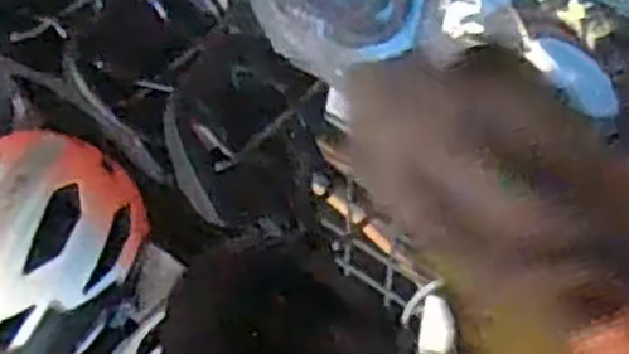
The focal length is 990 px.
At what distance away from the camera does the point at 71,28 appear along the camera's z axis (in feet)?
2.587

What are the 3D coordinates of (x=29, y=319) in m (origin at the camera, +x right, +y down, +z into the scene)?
(-0.277, 0.139, 0.997)

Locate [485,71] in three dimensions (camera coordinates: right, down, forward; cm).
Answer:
(5.1, -3.1, 28.8)

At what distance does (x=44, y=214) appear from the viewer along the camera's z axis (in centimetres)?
99.2

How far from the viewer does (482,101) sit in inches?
10.70

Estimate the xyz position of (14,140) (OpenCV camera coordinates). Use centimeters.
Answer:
(-29.6, -3.7, 100.3)

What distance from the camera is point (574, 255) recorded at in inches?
10.13

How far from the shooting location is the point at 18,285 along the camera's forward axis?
3.247 feet

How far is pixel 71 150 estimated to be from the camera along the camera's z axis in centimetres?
100.3

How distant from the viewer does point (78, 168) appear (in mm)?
1010

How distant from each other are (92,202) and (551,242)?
0.815m

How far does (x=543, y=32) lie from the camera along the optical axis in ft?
1.586

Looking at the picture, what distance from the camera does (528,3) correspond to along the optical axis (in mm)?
479
